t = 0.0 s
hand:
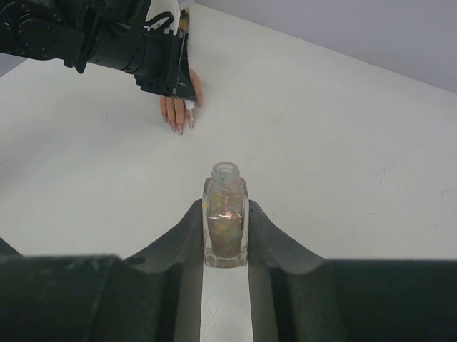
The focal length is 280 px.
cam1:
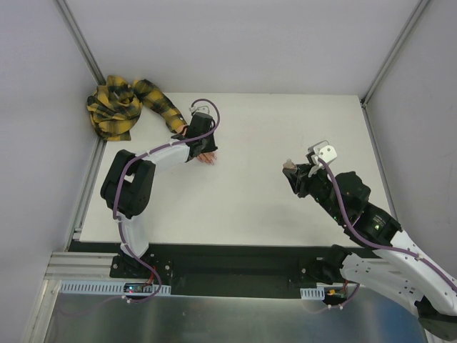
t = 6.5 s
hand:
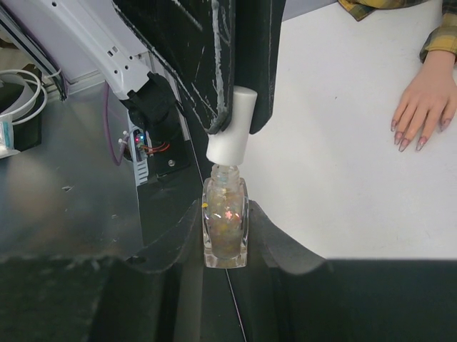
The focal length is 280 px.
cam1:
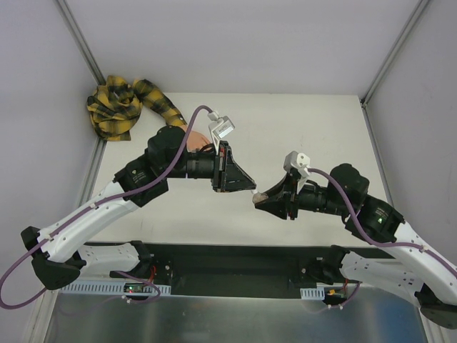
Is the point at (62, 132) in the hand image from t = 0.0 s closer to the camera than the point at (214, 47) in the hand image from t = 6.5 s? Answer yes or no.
no

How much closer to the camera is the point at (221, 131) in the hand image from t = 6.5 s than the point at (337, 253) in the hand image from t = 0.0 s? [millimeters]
307 mm

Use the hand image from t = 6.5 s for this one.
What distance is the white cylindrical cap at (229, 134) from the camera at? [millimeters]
109 mm

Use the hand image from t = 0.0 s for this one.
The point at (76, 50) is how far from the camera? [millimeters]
297 mm

